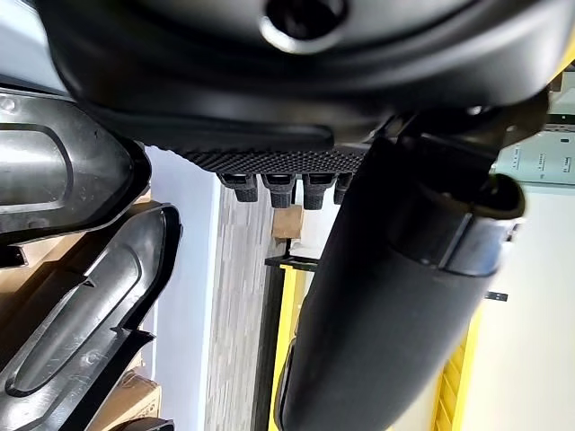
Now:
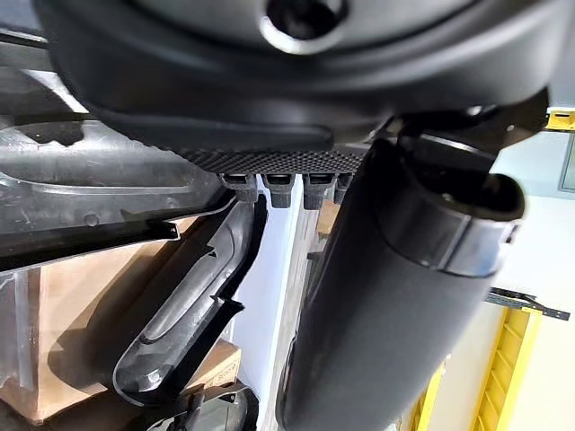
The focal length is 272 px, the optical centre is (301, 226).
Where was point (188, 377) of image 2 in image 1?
[81, 428]
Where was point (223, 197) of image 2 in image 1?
[110, 211]
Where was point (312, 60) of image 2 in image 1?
on the gripper
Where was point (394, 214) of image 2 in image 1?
on the gripper
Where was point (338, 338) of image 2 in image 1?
on the gripper
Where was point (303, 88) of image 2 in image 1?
on the gripper
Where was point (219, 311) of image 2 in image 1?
[124, 344]
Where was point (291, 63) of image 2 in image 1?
on the gripper
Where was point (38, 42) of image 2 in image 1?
out of view
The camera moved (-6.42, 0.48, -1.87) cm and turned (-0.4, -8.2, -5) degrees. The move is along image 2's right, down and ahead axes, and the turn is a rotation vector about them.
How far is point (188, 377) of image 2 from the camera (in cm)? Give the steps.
In image 1: (81, 428)
Lens distortion: small
Corrected for the turn = (81, 428) rotated by (0.4, 8.2, 5) degrees = (126, 389)
Shift in x = 126 - 188 = -62 px
Pixels from centre = 126 - 301 = -175 px
Depth = (focal length · move right - pixels from centre · move ahead) / shift = (272 · (-6.42) - (-175) · (-1.87)) / (-62) = (-1746.24 - 327.25) / (-62) = -2073.49 / (-62) = 33.4 cm
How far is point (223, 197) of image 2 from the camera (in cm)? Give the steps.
In image 1: (110, 211)
Lens distortion: small
Corrected for the turn = (110, 211) rotated by (0.4, 8.2, 5) degrees = (165, 197)
Shift in x = 165 - 223 = -58 px
Pixels from centre = 165 - 301 = -136 px
Depth = (focal length · move right - pixels from centre · move ahead) / shift = (272 · (-6.42) - (-136) · (-1.87)) / (-58) = (-1746.24 - 254.32) / (-58) = -2000.56 / (-58) = 34.5 cm
